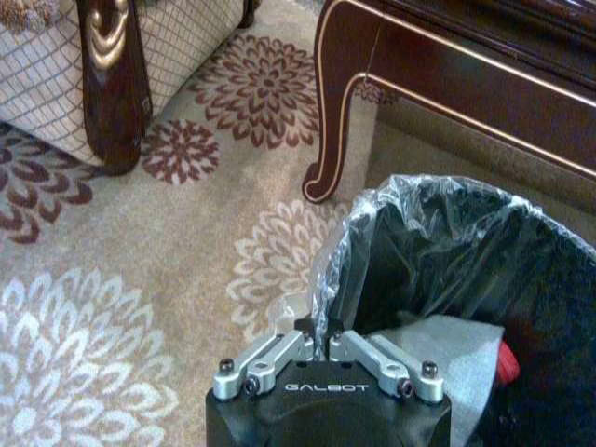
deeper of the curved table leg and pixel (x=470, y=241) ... The curved table leg.
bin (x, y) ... (x=484, y=270)
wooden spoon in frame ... No.
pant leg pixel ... No pant leg visible.
